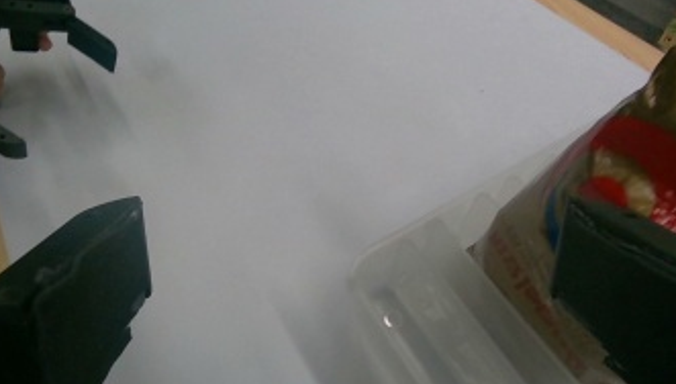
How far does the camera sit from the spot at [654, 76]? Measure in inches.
4.9 inches
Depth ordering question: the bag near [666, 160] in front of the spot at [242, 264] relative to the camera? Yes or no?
yes
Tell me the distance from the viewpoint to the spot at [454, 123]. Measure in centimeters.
35.6 centimeters
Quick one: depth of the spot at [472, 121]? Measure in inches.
14.1 inches
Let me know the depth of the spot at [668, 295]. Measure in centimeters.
6.8 centimeters
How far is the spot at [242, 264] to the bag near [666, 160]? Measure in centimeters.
23.1 centimeters
